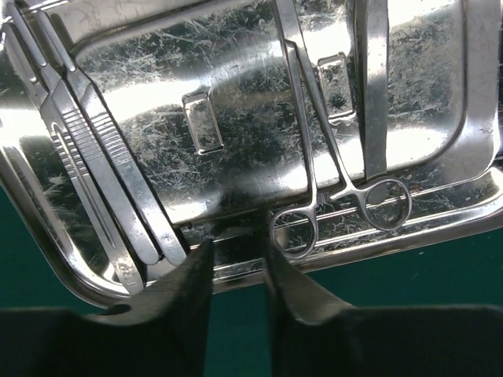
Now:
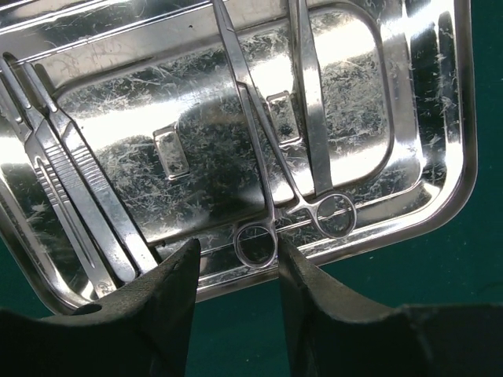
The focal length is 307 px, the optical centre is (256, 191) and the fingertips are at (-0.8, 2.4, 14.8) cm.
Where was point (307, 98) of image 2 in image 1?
[369, 63]
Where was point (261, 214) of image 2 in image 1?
[301, 198]
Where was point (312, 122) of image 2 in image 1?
[371, 93]
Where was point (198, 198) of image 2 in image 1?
[231, 177]
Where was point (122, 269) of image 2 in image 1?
[145, 251]
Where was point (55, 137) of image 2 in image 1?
[73, 100]
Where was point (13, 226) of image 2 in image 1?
[30, 199]
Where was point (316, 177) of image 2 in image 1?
[368, 158]
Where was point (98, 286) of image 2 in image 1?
[119, 267]
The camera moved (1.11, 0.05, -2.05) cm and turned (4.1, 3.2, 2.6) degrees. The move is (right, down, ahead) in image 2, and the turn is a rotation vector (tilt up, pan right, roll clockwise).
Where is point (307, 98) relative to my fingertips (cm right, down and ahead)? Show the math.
In image 1: (369, 63)
Lens distortion: small
With the camera's turn undone = (369, 63) rotated by (-4.1, -3.2, -2.6) degrees = (342, 86)
Shift in x = 342 - 307 = 35 px
Pixels from centre = 342 - 256 = 86 px
Depth = (focal length · move right - pixels from centre · move ahead) / shift = (307 · 1.11 - 86 · (-2.05)) / 35 = (340.77 - (-176.3)) / 35 = 517.07 / 35 = 14.8 cm
Right of the camera = (x - centre x) · depth / focal length = (307 - 256) · 14.8 / 307 = 2.5 cm
Down from the camera = (y - centre y) · depth / focal length = (98 - 191) · 14.8 / 307 = -4.5 cm
Offset = (right, down, depth) - fingertips = (2.5, -4.5, 14.8) - (-0.8, 2.4, 14.8) = (3.3, -6.9, 0.0) cm
Between the fingers? no
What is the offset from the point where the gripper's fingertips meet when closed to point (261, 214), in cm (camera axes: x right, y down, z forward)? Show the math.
In image 1: (301, 198)
Lens distortion: small
With the camera's turn undone = (301, 198) rotated by (-4.1, -3.2, -2.6) degrees = (285, 218)
Shift in x = 285 - 261 = 24 px
Pixels from centre = 285 - 256 = 29 px
Depth = (focal length · move right - pixels from centre · move ahead) / shift = (307 · 1.11 - 29 · (-2.05)) / 24 = (340.77 - (-59.45)) / 24 = 400.22 / 24 = 16.7 cm
Right of the camera = (x - centre x) · depth / focal length = (261 - 256) · 16.7 / 307 = 0.3 cm
Down from the camera = (y - centre y) · depth / focal length = (214 - 191) · 16.7 / 307 = 1.3 cm
Offset = (right, down, depth) - fingertips = (0.3, 1.3, 16.7) - (-0.8, 2.4, 14.8) = (1.1, -1.1, 1.9) cm
Between the fingers? no
